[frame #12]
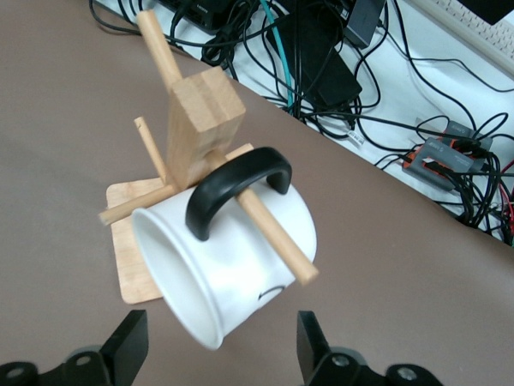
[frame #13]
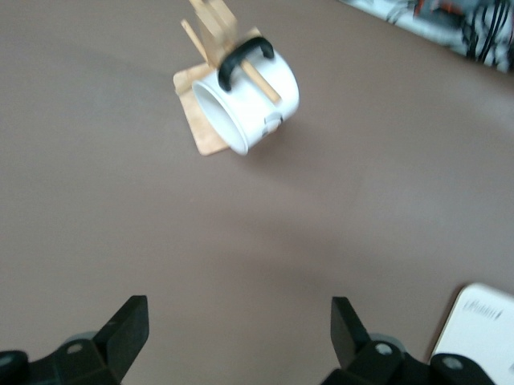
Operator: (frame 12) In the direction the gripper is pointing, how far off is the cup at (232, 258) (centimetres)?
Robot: Approx. 1.2 centimetres.
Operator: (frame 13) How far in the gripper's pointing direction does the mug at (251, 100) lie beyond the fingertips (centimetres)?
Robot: Approx. 16.3 centimetres.
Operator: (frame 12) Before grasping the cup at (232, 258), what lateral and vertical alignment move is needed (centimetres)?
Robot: Right 0.5 centimetres and up 3.6 centimetres.
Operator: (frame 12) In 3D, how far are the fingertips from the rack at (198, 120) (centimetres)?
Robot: Approx. 10.3 centimetres.
